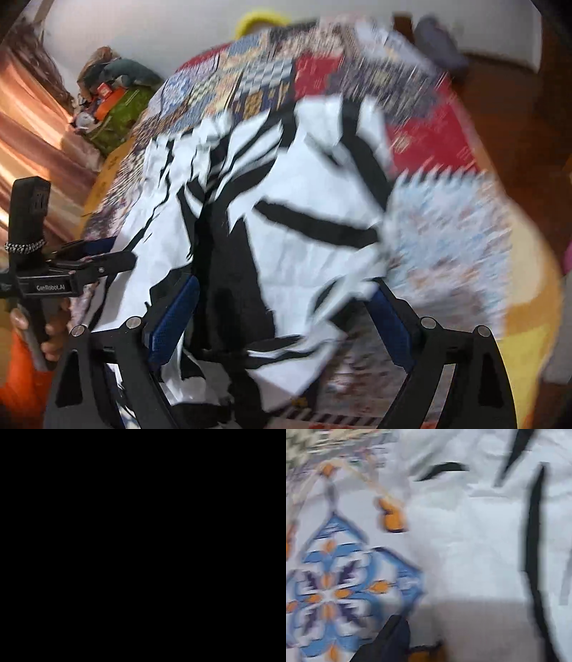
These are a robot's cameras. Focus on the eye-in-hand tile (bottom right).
What depth would a depth sensor at the camera report for the point at column 435, row 573?
13 cm from the camera.
Checking: how far is the point at column 394, row 543 from my camera right now?
The point at column 394, row 543 sits about 14 cm away.
What is the range offset of the point at column 432, row 461 behind the point at column 303, row 659?
Depth difference is 4 cm.
Say the depth of the point at column 387, row 583.
That's 13 cm.
Measure how far the point at column 537, row 490 and the point at column 387, row 583 are from each other.
About 10 cm, straight-line.
